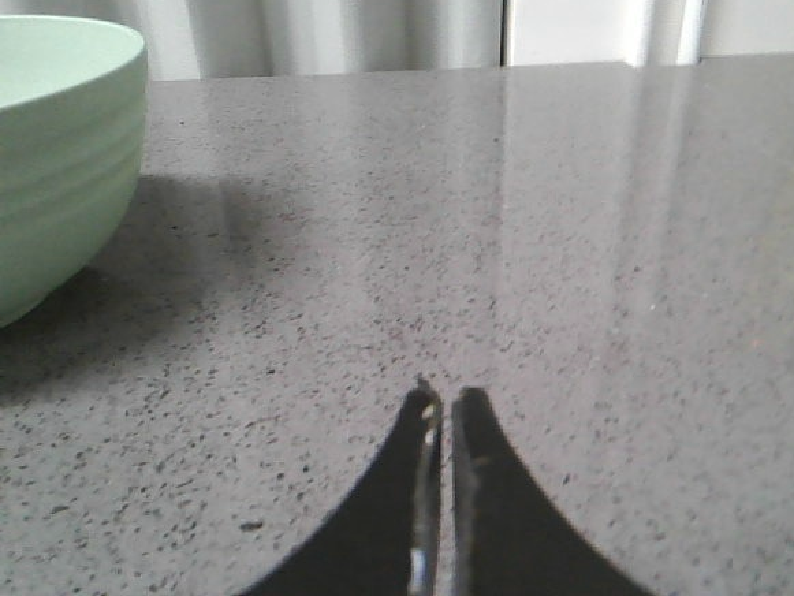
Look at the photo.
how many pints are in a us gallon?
there are 8 pints in a us gallon.
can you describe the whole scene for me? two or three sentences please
a shiny, speckled grey surface fills most of the view, with a pale green bowl partly cut off at the left edge. two dark gripper fingers reach in from the bottom, close together. there's something white along the back edge.
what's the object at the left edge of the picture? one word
bowl
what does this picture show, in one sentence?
it shows a dark gripper over a speckled grey surface with part of a light green bowl on the left.
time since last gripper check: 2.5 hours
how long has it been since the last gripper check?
2.5 hours
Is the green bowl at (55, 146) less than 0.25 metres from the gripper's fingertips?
yes
